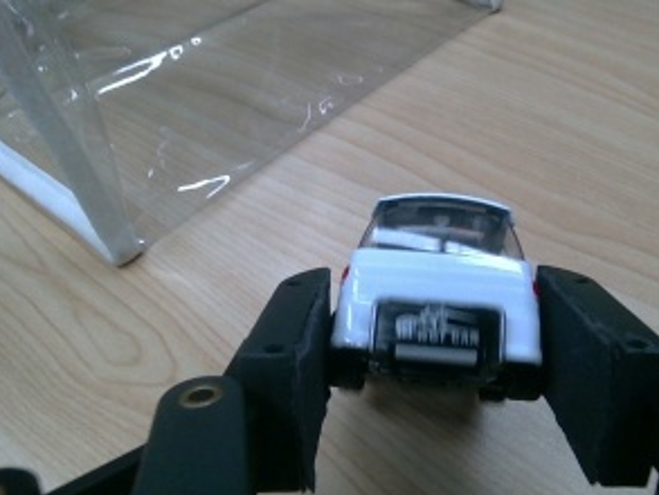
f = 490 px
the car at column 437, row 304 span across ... 3.8 cm
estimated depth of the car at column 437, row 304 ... 8.8 cm
